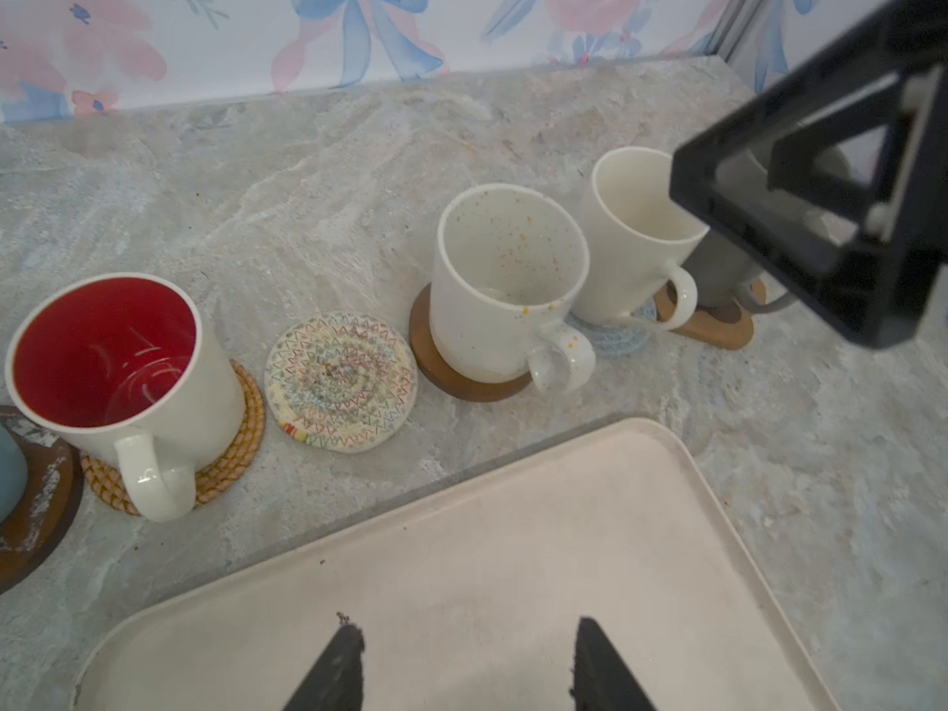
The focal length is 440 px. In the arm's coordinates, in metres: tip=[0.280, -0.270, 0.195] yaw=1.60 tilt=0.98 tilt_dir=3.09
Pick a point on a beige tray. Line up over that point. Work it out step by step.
Beige tray: at (592, 529)
Going straight down, the gripper lands at: (416, 655)
Gap right in the image ≈ 0.114 m
Gap up in the image ≈ 0.068 m
Image right, in the arm's axes = (cos(yaw), sin(yaw)) = (cos(1.60), sin(1.60)) = (-0.029, 1.000)
Image up, in the arm's axes = (-sin(yaw), cos(yaw)) = (-1.000, -0.029)
Move = gap right × image right + gap up × image up = 0.114 × (-0.029, 1.000) + 0.068 × (-1.000, -0.029) = (-0.071, 0.112) m
Target = tip + move = (0.280, -0.270) + (-0.071, 0.112) = (0.209, -0.158) m
Length of the move = √((-0.071)² + 0.112²) = 0.133 m
Lined up before the move (within 0.02 m)? 0.133 ≥ 0.02, so no
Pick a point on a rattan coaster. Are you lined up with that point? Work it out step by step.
Rattan coaster: at (213, 480)
Going straight down, the gripper lands at: (416, 655)
Gap right in the image ≈ -0.128 m
Gap up in the image ≈ 0.089 m
Image right, in the arm's axes = (cos(yaw), sin(yaw)) = (cos(1.60), sin(1.60)) = (-0.029, 1.000)
Image up, in the arm's axes = (-sin(yaw), cos(yaw)) = (-1.000, -0.029)
Move = gap right × image right + gap up × image up = -0.128 × (-0.029, 1.000) + 0.089 × (-1.000, -0.029) = (-0.085, -0.131) m
Target = tip + move = (0.280, -0.270) + (-0.085, -0.131) = (0.195, -0.401) m
Length of the move = √((-0.085)² + (-0.131)²) = 0.156 m
Lined up (within 0.02 m)? 0.156 ≥ 0.02, so no
